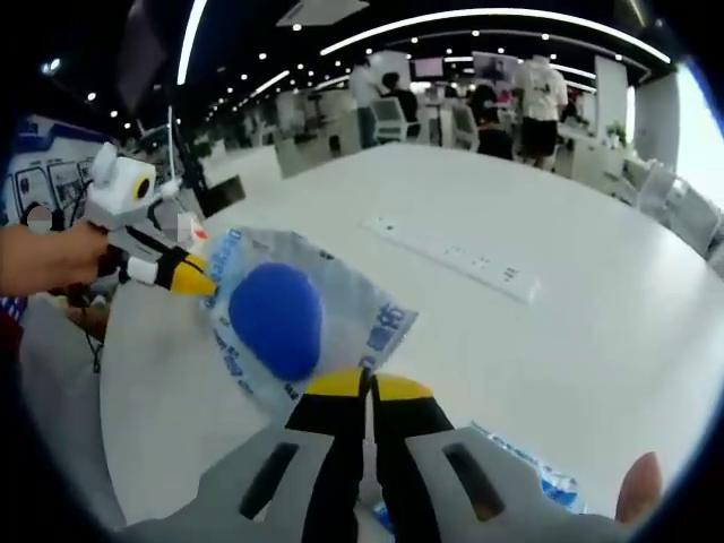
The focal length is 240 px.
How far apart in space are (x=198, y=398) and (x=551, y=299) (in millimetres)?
410

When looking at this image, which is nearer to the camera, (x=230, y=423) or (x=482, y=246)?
(x=230, y=423)

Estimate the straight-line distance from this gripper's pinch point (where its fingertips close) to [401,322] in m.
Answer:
0.026

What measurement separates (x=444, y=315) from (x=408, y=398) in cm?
16.8

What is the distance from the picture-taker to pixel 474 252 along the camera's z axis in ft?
0.997

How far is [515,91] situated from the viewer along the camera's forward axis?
1537 millimetres

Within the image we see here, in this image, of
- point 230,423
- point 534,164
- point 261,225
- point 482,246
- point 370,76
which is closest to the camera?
point 230,423

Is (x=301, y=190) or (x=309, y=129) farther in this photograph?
(x=309, y=129)

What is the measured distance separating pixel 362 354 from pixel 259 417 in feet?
0.422

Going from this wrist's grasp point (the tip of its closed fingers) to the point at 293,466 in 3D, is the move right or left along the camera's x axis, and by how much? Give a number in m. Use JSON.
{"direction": "left", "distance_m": 0.030}

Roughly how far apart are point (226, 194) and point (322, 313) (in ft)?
6.530

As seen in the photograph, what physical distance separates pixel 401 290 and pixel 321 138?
5435 millimetres

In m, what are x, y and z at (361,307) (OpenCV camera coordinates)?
(-0.003, 0.025, 0.148)

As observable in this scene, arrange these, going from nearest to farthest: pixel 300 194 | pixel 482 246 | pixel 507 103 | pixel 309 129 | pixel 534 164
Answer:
pixel 482 246 < pixel 300 194 < pixel 534 164 < pixel 507 103 < pixel 309 129

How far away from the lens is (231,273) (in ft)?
0.699

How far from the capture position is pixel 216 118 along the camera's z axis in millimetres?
3566

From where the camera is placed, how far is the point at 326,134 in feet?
15.398

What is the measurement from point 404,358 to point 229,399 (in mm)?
178

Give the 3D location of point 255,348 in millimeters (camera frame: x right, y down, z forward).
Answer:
(-87, 64, 165)

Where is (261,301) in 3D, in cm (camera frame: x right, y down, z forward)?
(-8.2, 2.7, 17.3)

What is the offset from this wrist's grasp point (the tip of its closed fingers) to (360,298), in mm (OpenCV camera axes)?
(-15, -36, 22)

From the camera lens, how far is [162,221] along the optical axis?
267mm

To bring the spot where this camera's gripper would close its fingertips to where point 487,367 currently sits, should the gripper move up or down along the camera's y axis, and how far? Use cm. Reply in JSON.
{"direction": "down", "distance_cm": 3.3}

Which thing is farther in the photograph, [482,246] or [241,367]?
[482,246]

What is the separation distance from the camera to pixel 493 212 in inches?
15.15

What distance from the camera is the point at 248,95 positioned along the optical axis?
3709 millimetres

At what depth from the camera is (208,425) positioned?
0.512 feet
